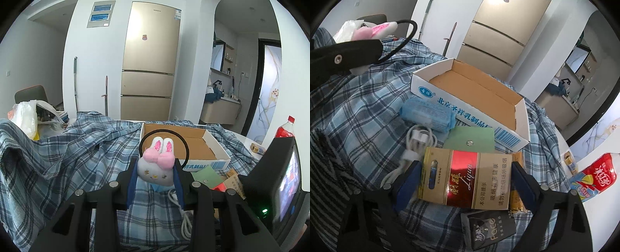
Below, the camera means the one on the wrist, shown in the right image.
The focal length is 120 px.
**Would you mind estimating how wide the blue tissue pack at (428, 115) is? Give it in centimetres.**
My estimate is 3.5 centimetres.

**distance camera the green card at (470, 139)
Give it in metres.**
0.168 metres, roughly.

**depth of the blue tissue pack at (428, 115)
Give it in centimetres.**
15.6 centimetres or so.

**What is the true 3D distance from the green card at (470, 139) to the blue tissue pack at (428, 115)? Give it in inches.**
Somewhere around 2.7 inches.

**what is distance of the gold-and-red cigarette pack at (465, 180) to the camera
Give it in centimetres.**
Roughly 10.3 centimetres.

